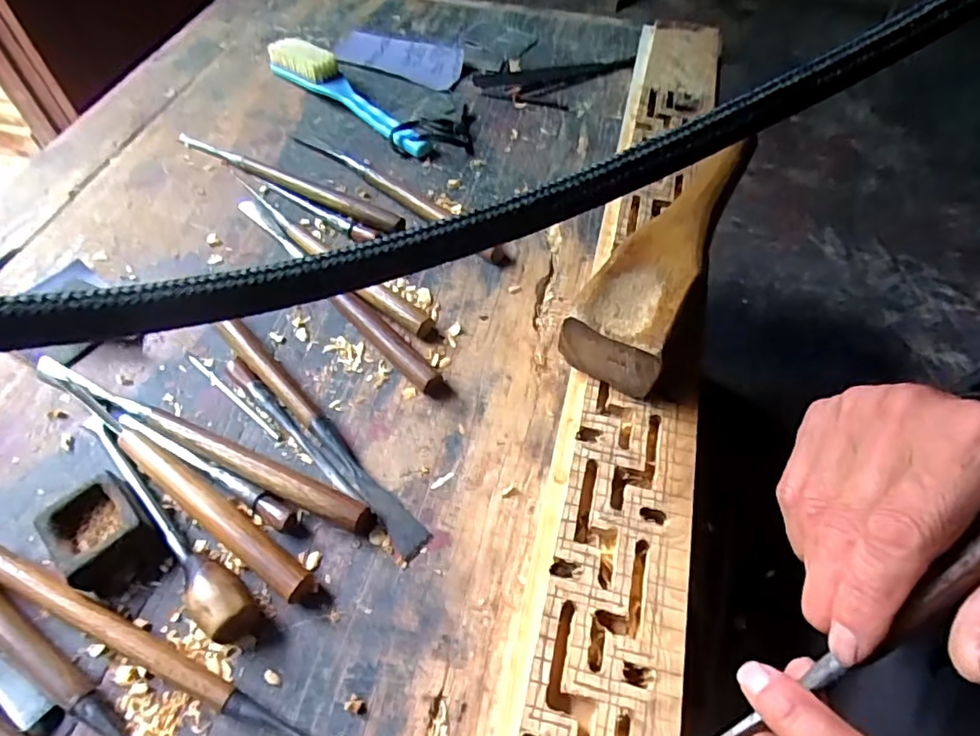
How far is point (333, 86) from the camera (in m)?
0.548
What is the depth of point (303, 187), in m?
0.500
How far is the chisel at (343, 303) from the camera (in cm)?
43.8
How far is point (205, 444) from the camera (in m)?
0.357
